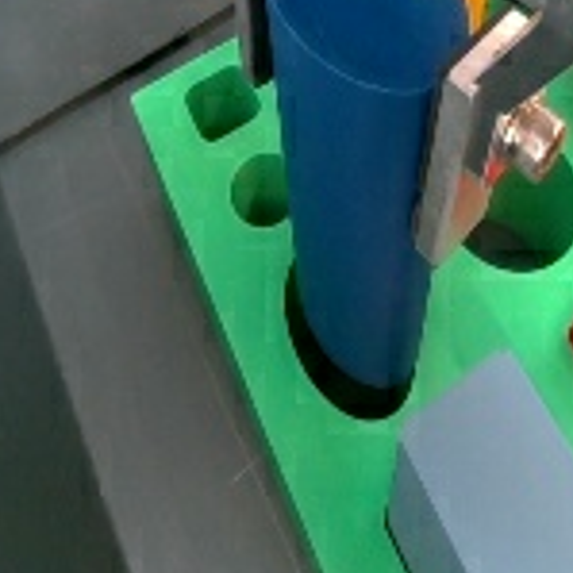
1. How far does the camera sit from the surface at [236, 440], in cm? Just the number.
24.3
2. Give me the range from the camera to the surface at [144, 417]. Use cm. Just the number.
25.1
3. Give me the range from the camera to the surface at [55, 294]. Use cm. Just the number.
27.8
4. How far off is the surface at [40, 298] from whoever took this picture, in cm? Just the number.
27.8
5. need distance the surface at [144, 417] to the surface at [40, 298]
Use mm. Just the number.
70
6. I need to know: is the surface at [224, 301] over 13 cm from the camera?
yes
